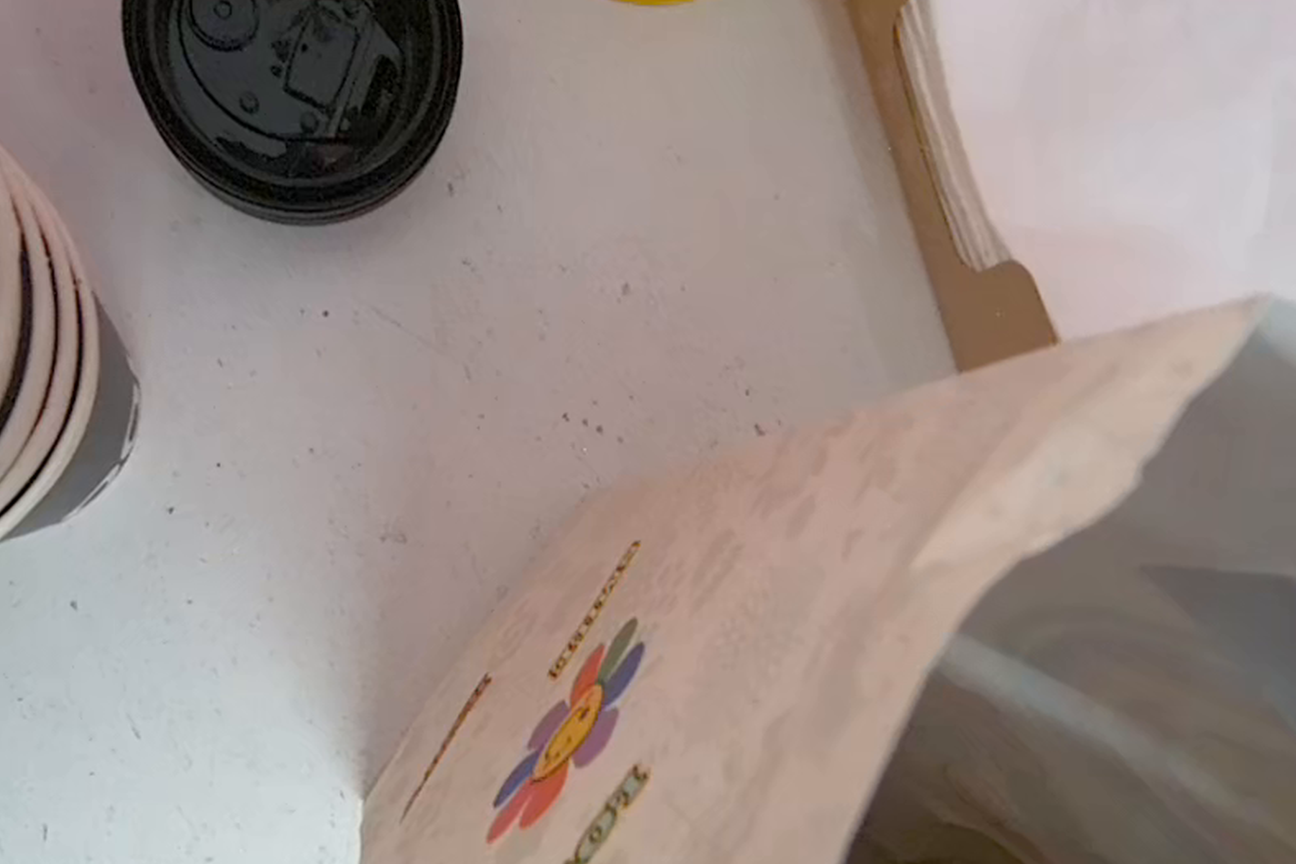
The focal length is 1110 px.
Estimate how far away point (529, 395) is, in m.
0.344
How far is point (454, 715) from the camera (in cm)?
28.5
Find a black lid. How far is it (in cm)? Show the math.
Location: (289, 0)
Endpoints: (125, 35), (460, 35)
Size in the image = 460 - 125 = 335 px
True size ≈ 9.1 cm
Distance from the camera = focal length * true size / size in the image = 1110 * 9.1 / 335 = 30.2 cm
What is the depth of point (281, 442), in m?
0.331
